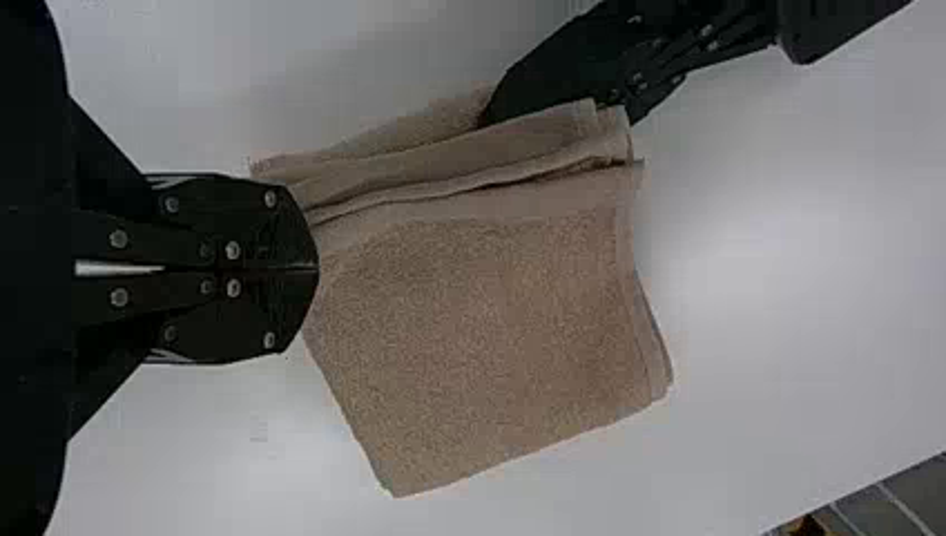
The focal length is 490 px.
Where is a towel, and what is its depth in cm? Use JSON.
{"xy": [480, 333], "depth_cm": 25.3}
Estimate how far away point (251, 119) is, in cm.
22.0
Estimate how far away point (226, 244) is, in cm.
14.5
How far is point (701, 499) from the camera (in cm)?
40.9
